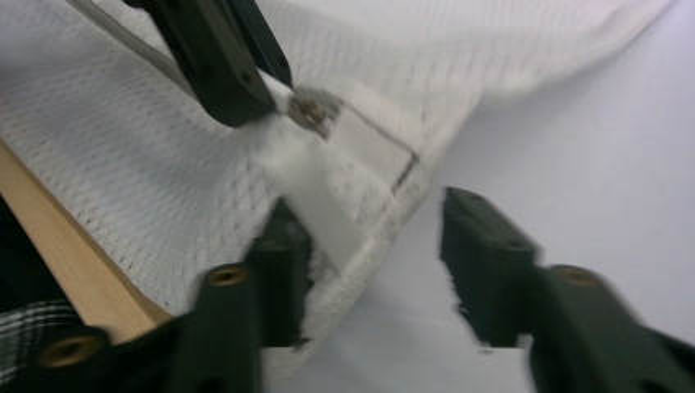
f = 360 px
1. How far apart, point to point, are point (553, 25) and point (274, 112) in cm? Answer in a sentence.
A straight line from point (553, 25) to point (274, 112) would be 21.1 centimetres long.
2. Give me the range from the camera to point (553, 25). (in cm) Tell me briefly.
The picture puts point (553, 25) at a depth of 22.5 centimetres.
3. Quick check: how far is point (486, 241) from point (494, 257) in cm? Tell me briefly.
distance from point (486, 241) to point (494, 257) is roughly 0.4 centimetres
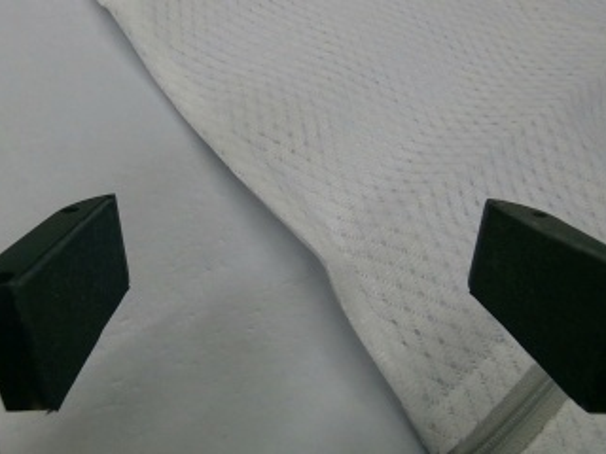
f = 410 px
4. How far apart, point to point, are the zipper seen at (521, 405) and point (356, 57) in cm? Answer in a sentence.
A straight line from the zipper seen at (521, 405) to point (356, 57) would be 15.8 centimetres long.
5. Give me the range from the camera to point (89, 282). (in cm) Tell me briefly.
The picture puts point (89, 282) at a depth of 8.1 centimetres.
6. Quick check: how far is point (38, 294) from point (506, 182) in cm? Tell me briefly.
distance from point (38, 294) to point (506, 182) is roughly 17.1 centimetres
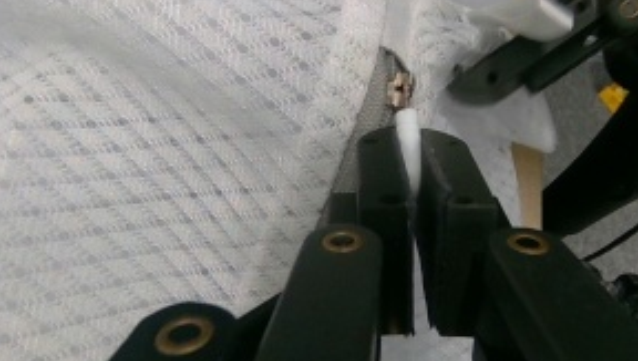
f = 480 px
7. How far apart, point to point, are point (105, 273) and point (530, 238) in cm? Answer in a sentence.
A straight line from point (105, 273) to point (530, 238) would be 11.3 centimetres long.
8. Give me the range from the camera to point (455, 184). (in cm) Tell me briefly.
The picture puts point (455, 184) at a depth of 8.3 centimetres.
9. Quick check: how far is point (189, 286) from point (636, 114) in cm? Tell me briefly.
distance from point (189, 286) to point (636, 114) is roughly 28.1 centimetres
